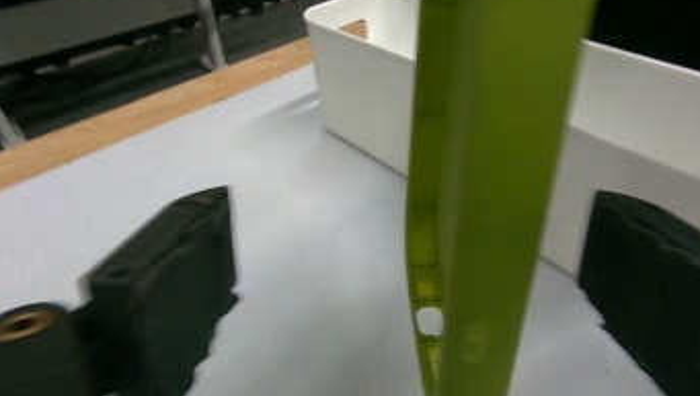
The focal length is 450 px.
[request] distance from camera to the white bin at (651, 128)? Give it in cm.
[reply] 25.5cm.
[request] What's the camera's distance to the spot at (232, 390)? Give it in cm.
[reply] 21.3cm.
[request] Would you say the spot at (532, 204) or the spot at (191, 95) is farther from the camera?
[reply] The spot at (191, 95).
[request] Is the spot at (204, 21) more than 90cm from where the picture was taken? Answer yes or no.
[reply] Yes.
